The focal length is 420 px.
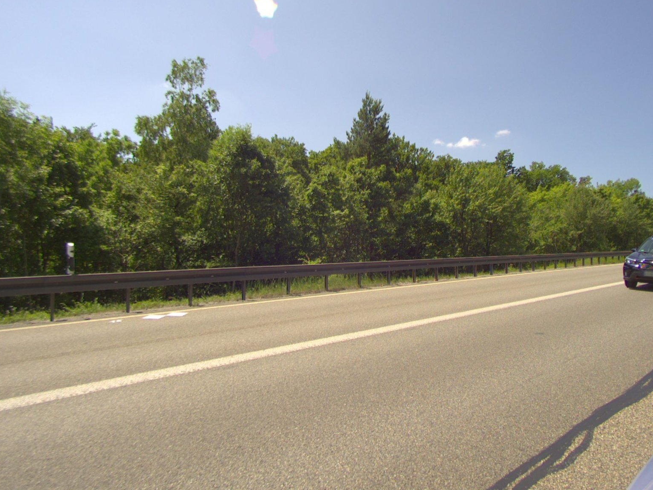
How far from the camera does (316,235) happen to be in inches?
810

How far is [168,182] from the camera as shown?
60.8ft

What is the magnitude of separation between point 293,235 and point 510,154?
5650 cm

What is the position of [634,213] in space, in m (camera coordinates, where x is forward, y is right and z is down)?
(50.06, 37.12, -3.71)

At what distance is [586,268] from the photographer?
21013 mm

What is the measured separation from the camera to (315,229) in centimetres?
2137

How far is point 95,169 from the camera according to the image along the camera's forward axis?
19790 mm

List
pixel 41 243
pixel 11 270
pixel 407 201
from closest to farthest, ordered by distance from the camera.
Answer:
pixel 11 270 → pixel 41 243 → pixel 407 201

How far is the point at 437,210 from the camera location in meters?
27.1

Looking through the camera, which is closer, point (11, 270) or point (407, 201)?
point (11, 270)

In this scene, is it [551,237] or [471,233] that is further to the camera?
[551,237]

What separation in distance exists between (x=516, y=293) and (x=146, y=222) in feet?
43.5

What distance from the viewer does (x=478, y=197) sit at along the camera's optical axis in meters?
26.9

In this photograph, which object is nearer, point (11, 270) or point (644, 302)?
point (644, 302)

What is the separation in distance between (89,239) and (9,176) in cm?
334

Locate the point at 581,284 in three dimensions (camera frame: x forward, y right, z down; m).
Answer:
(13.88, 8.50, 1.25)

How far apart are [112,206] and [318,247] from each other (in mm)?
10974

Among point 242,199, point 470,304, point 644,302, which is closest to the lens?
point 470,304

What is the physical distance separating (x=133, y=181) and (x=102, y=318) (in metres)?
10.9

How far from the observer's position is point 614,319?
7.77 m

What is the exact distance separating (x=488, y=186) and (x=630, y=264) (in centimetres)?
1654

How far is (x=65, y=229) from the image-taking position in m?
15.8

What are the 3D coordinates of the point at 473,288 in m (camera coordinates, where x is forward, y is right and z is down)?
(12.42, 4.36, 1.24)
